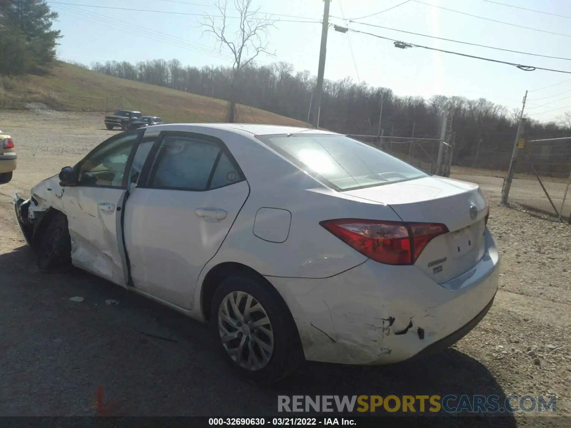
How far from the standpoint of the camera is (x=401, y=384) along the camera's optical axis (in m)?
2.87

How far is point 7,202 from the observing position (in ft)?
24.5

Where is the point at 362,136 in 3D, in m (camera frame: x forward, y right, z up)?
(14.53, 2.59, 2.61)

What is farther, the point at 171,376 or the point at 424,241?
the point at 171,376

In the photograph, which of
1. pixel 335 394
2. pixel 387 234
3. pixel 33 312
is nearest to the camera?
pixel 387 234

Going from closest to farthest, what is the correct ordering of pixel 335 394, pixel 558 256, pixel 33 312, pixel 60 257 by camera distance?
1. pixel 335 394
2. pixel 33 312
3. pixel 60 257
4. pixel 558 256

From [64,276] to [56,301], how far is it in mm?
650

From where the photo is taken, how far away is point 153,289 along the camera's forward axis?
341 cm

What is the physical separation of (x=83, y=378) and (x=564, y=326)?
3.94 metres

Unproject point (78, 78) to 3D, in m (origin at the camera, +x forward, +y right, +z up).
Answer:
(58.75, -28.22, 18.57)

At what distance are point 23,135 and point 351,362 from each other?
79.0ft

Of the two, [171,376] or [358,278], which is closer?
[358,278]

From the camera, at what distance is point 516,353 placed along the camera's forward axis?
3.31 m

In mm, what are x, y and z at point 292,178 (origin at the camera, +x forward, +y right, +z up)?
(2666, 43, 220)

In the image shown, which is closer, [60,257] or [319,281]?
[319,281]

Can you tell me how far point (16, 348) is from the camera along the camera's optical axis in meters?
3.16

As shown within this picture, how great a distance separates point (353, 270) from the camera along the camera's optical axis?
7.49 ft

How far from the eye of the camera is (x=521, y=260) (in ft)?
19.1

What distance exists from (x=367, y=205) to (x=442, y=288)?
0.64m

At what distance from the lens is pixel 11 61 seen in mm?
44438

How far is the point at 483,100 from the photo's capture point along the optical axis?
6412 cm

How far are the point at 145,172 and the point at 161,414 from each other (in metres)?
1.90

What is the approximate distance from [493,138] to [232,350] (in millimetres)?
51835
